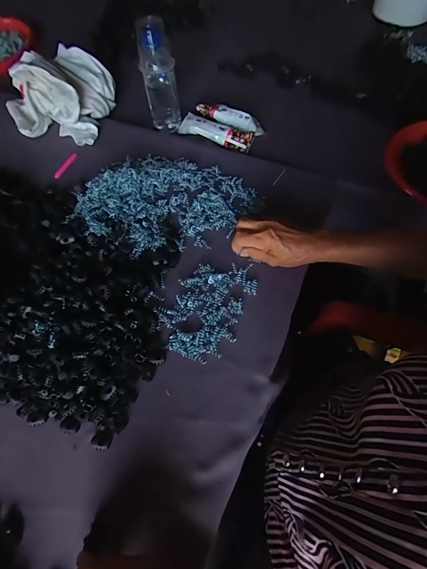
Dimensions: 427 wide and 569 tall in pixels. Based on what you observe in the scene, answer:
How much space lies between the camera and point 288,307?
46.3 cm

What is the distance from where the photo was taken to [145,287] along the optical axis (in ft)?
1.545

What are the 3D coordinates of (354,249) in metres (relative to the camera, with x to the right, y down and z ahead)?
(0.189, -0.047, 0.431)

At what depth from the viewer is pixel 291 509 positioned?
33.4cm

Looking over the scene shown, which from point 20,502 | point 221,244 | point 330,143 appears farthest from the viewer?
point 330,143

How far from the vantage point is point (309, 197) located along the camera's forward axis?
0.583m

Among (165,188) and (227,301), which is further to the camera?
(165,188)

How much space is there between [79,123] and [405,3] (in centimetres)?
84.8

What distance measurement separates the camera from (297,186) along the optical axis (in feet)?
1.917

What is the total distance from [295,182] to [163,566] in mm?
568

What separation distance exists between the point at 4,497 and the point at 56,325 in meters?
0.197

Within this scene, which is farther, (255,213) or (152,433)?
(255,213)

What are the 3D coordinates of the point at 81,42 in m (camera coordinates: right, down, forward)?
(-0.576, -1.061, 1.417)

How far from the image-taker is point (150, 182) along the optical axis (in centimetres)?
56.8

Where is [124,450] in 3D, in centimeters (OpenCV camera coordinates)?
(-10.4, 19.5, 38.1)

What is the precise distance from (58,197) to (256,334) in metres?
0.412

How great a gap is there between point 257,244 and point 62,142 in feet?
1.512

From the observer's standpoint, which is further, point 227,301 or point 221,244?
point 221,244

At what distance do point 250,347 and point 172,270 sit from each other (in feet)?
0.542

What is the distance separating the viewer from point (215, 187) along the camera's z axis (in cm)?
56.9

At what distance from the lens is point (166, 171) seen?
1.903ft

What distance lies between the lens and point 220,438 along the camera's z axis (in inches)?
15.16

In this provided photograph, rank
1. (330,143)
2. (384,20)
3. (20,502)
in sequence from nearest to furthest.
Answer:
1. (20,502)
2. (330,143)
3. (384,20)
